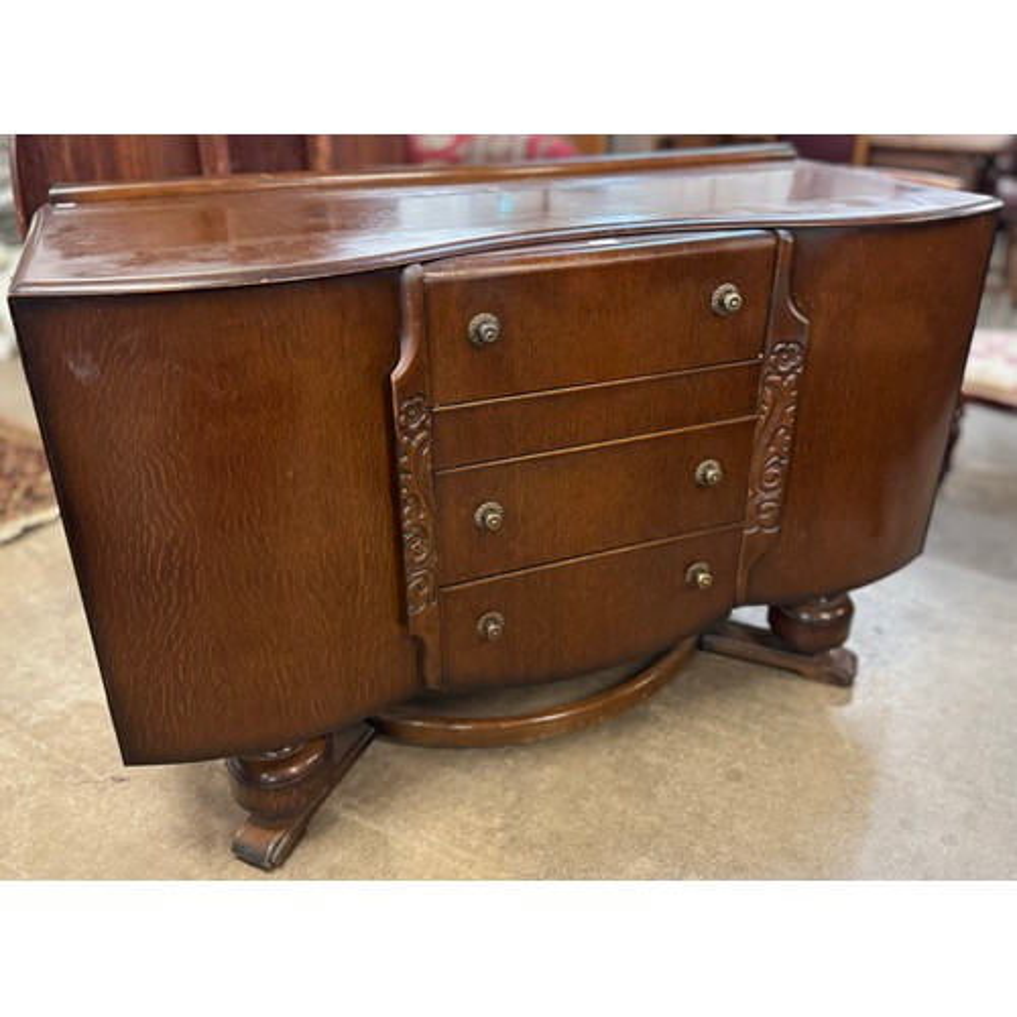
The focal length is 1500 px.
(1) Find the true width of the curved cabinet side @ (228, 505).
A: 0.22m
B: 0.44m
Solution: B: 0.44m
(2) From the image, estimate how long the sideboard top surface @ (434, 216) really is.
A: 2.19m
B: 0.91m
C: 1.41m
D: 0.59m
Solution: C: 1.41m
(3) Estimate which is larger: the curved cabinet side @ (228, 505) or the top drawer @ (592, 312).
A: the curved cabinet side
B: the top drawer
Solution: A: the curved cabinet side
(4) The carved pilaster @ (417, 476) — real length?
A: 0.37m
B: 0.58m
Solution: B: 0.58m
